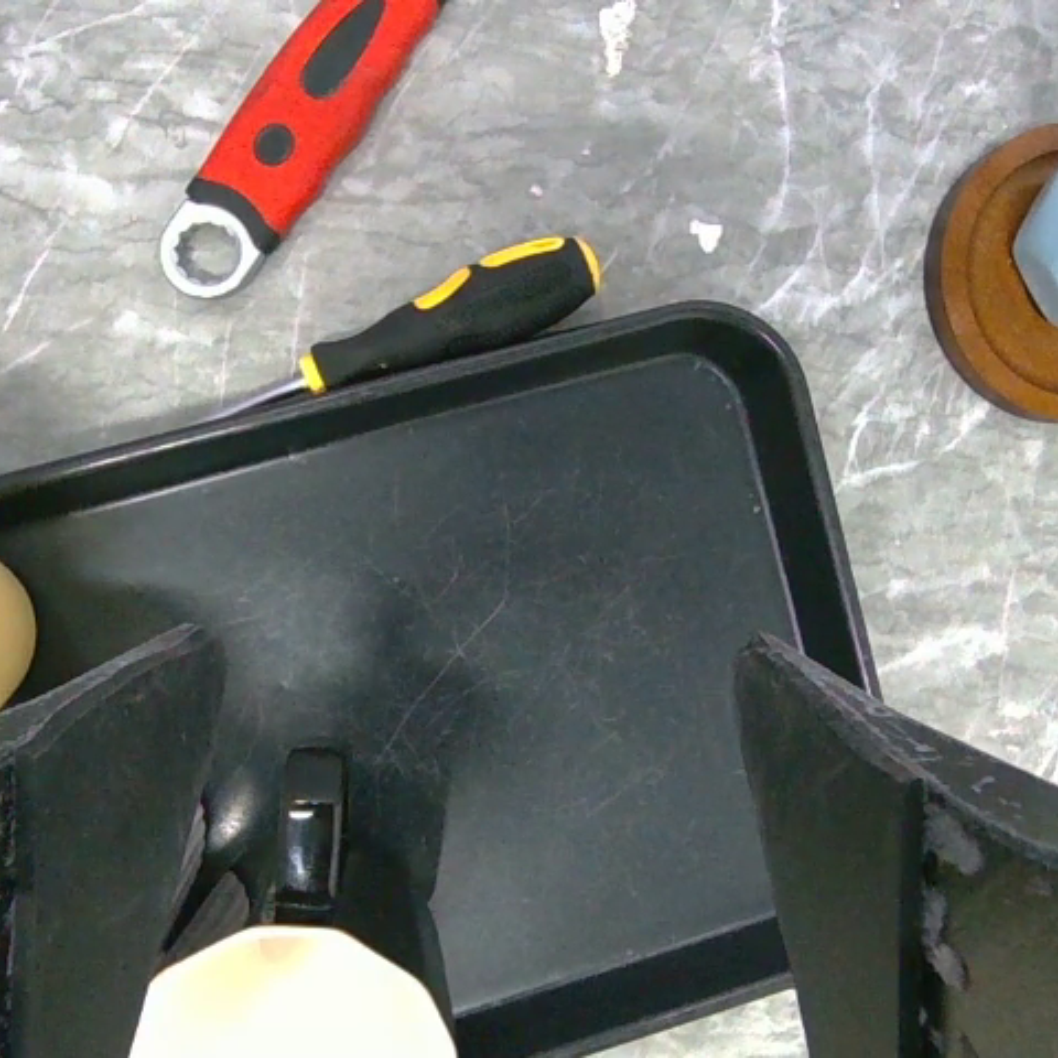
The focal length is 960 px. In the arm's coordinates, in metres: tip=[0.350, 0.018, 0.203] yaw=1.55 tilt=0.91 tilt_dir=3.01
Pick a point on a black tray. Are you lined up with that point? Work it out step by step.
Black tray: pixel (479, 549)
Going straight down, the gripper lands at: (427, 592)
Gap right in the image ≈ 0.018 m
Gap up in the image ≈ 0.015 m
Image right, in the arm's axes = (cos(yaw), sin(yaw)) = (cos(1.55), sin(1.55)) = (0.021, 1.000)
Image up, in the arm's axes = (-sin(yaw), cos(yaw)) = (-1.000, 0.021)
Move = gap right * image right + gap up * image up = 0.018 * (0.021, 1.000) + 0.015 * (-1.000, 0.021) = (-0.015, 0.018) m
New position = tip + move = (0.350, 0.018) + (-0.015, 0.018) = (0.335, 0.036) m
Length of the move = sqrt((-0.015)^2 + 0.018^2) = 0.023 m
Lined up (within 0.02 m)? 0.023 >= 0.02, so no
